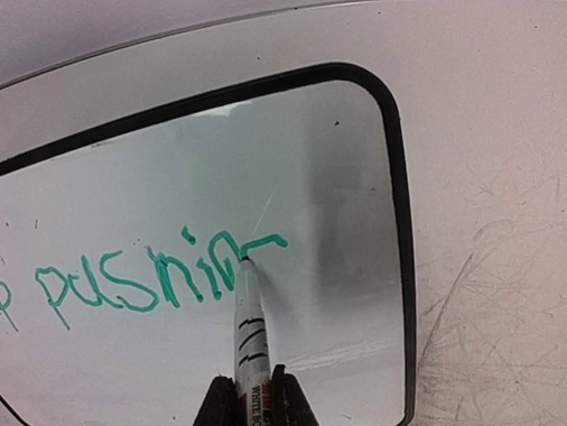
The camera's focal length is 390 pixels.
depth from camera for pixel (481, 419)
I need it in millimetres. 214 millimetres
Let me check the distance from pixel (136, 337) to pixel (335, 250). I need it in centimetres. 10.6 centimetres
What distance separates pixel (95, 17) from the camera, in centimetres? 53.1 centimetres
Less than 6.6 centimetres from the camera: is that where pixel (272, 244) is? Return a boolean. false
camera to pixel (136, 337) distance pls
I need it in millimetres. 172 millimetres
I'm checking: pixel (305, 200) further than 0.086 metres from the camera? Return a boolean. true
